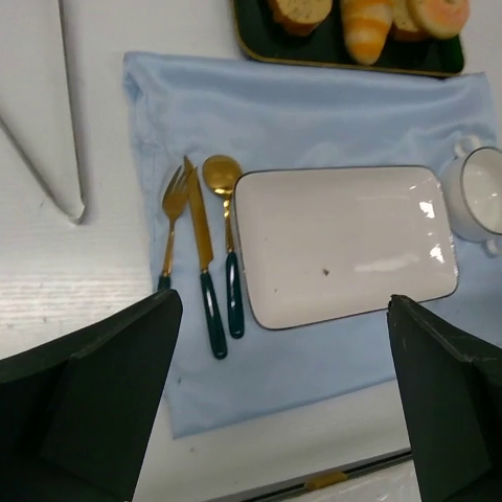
Before grasping the tray at <264, 42>, does the gripper need to go left?
A. No
B. Yes
B.
how far is the hand from the bread at <299, 16> at the finger tips
A. 407 mm
B. 186 mm
A.
If the end effector travels 200 mm straight along where it's pointed, does it stop short of the tray at <264, 42>?
A. No
B. Yes
B.
